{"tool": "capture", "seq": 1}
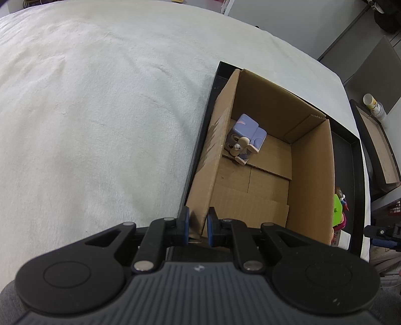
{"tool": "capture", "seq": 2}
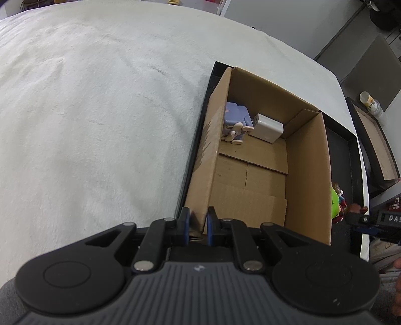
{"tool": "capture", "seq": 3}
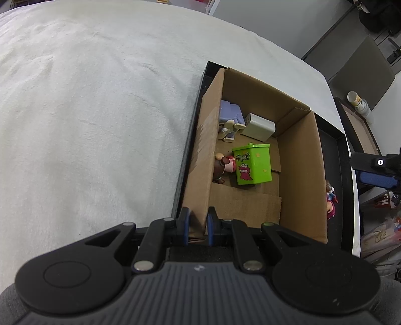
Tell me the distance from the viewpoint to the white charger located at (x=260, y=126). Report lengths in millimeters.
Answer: ~263mm.
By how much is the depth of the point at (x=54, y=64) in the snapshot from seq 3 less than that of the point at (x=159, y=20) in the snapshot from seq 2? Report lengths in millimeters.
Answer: 138mm.
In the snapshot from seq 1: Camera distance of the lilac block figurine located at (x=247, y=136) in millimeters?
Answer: ~220mm.
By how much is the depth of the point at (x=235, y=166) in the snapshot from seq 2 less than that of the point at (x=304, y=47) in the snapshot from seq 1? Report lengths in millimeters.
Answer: 918mm.
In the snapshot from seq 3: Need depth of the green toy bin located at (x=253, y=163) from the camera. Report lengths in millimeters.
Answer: ~219mm.
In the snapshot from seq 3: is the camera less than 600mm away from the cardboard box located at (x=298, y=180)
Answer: Yes.
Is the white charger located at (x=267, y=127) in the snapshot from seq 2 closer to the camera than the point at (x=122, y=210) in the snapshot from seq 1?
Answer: No.
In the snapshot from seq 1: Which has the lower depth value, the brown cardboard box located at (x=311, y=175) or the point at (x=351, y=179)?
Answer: The brown cardboard box located at (x=311, y=175).
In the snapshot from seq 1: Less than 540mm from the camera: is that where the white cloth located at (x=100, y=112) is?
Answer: Yes.
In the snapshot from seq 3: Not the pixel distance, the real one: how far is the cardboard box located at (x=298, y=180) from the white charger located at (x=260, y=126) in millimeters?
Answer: ~97mm.
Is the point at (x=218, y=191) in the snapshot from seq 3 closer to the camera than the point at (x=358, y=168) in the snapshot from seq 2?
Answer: Yes.
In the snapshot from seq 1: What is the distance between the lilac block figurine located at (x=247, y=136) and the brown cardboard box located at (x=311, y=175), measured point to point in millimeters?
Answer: ~109mm.
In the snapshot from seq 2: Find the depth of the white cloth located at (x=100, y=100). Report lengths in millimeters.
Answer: ~249mm.
